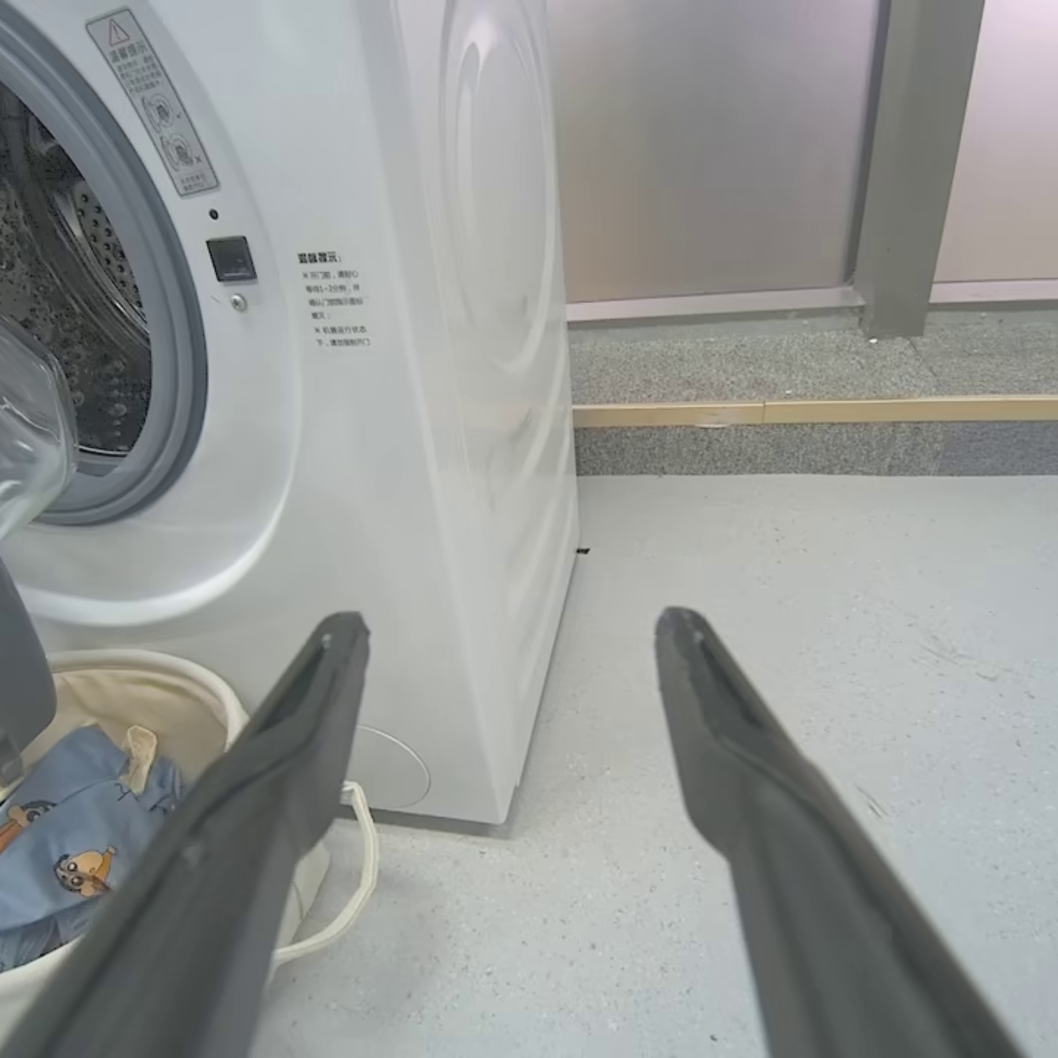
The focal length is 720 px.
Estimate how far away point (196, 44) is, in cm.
32.0
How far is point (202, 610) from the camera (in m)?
0.521
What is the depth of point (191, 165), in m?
0.365
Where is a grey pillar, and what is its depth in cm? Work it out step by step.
Pixel: (930, 71)
Edge pixels: (869, 161), (952, 171)
Size in pixels = √((952 − 869)² + (171 − 161)²) = 84 px
Actual size ≈ 12.0 cm
Distance = focal length × actual size / size in pixels = 720 × 12.0 / 84 = 102.9 cm
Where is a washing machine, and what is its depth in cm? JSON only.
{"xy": [225, 181], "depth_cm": 36.7}
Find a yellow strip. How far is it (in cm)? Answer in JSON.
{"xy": [1048, 406], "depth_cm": 94.4}
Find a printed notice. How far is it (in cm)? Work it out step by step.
Pixel: (329, 276)
Edge pixels: (325, 250), (348, 347)
Size in pixels = √((348 − 325)² + (347 − 250)²) = 100 px
Actual size ≈ 4.9 cm
Distance = focal length × actual size / size in pixels = 720 × 4.9 / 100 = 35.3 cm
